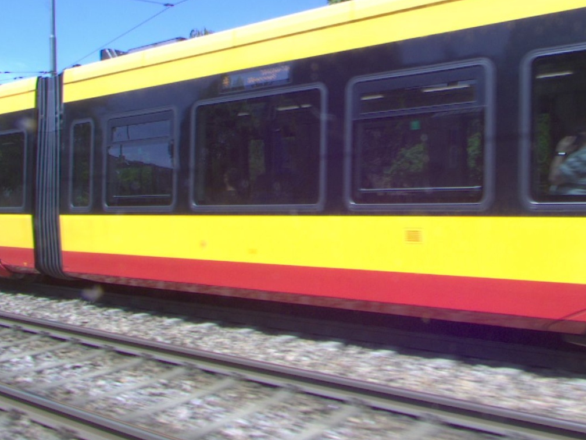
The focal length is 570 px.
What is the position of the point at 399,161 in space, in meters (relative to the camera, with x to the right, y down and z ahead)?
(1.02, -0.54, 5.35)

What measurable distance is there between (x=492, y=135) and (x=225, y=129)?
329 centimetres

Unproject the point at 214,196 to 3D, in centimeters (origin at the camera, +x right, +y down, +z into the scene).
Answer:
(-87, -26, 675)

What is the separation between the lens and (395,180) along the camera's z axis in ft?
17.7

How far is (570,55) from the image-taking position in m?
4.25

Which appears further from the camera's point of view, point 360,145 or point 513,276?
point 360,145

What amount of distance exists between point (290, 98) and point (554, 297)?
131 inches

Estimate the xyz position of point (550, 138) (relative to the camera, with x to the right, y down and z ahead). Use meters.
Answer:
(2.08, -0.63, 4.36)

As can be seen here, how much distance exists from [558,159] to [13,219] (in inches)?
342

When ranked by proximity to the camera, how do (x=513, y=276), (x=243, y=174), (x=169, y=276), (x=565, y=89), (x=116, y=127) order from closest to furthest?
(x=565, y=89) < (x=513, y=276) < (x=169, y=276) < (x=116, y=127) < (x=243, y=174)

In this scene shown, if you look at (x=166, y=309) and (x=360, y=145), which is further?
(x=166, y=309)

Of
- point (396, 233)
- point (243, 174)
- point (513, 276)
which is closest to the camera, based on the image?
point (513, 276)

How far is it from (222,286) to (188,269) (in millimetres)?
603

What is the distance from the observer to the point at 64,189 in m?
9.08

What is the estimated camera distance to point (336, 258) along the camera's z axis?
5766mm

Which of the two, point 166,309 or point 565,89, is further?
point 166,309

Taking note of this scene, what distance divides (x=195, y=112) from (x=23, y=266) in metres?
4.69

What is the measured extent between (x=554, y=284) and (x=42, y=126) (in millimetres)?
8090

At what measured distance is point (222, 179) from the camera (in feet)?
22.7

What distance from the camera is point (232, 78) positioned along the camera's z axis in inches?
265

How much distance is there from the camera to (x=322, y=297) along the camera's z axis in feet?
19.4

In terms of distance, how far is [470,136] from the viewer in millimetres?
7037

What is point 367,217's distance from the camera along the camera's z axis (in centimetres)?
553
